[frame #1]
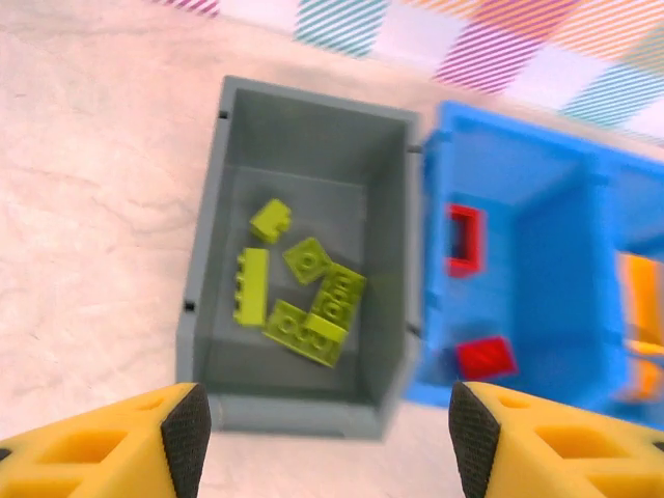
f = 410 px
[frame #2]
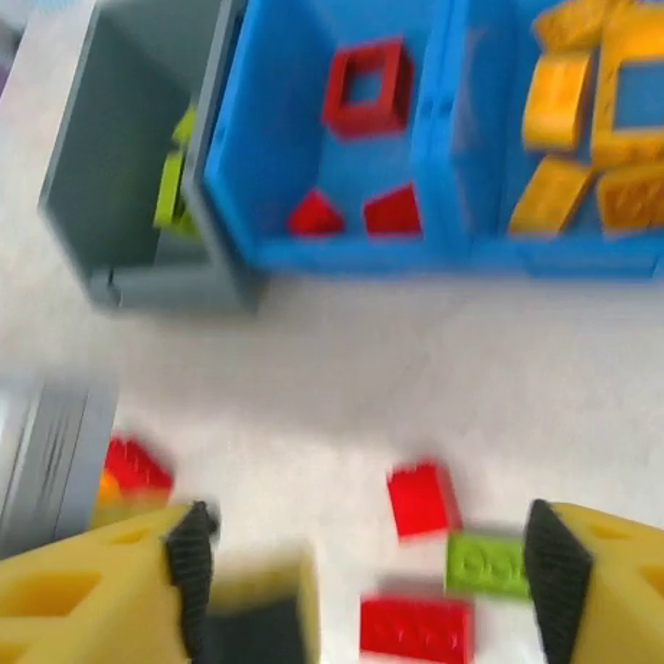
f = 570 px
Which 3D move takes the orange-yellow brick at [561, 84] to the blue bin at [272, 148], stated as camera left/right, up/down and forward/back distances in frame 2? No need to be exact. 0.19 metres left, then 0.03 metres down, then 0.05 metres forward
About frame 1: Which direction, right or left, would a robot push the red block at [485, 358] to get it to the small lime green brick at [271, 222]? left
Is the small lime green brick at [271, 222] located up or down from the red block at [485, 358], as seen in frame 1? up
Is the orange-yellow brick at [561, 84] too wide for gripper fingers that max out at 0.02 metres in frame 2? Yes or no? yes
